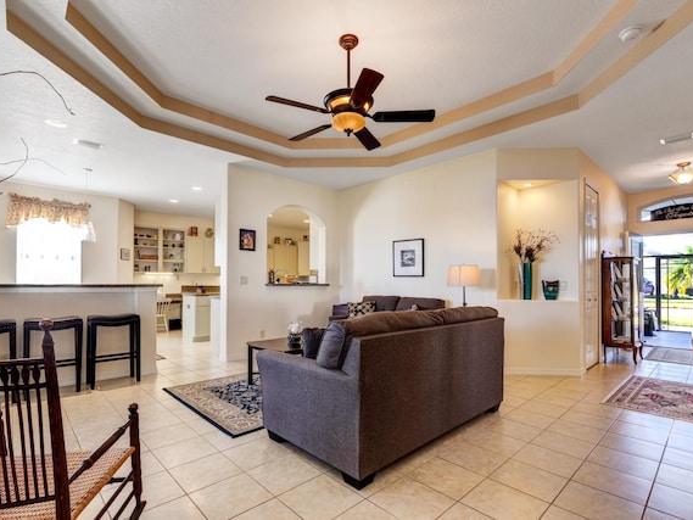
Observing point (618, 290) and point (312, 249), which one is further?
point (312, 249)

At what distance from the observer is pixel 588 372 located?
5.08m

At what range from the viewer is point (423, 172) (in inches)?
226

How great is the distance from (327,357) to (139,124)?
10.9ft

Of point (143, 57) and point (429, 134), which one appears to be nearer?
point (143, 57)

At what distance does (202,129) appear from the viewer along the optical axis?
177 inches

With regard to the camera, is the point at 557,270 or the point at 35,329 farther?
the point at 557,270

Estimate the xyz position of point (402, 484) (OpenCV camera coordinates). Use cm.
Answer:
(34, 136, 238)

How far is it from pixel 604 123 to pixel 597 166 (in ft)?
5.56

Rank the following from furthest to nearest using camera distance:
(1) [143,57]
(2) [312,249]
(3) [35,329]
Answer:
1. (2) [312,249]
2. (3) [35,329]
3. (1) [143,57]

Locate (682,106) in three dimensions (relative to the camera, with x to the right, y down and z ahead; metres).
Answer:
(3.22, -1.47, 3.84)

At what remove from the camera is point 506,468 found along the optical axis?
8.46 feet

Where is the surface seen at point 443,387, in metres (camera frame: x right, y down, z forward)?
(0.71, 0.93, 2.87)

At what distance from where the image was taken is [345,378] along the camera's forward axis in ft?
7.60

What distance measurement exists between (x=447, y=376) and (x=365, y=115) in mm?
2088

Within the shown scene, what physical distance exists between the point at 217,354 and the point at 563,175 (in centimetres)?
527

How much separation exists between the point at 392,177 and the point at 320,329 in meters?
3.90

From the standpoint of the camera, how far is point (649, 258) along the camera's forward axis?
9.35 meters

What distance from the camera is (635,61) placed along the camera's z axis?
3133mm

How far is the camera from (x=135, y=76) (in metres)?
3.42

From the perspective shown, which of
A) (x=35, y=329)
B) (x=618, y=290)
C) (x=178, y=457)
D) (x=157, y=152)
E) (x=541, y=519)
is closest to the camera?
(x=541, y=519)

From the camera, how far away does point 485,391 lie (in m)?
3.35

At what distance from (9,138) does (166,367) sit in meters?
3.27
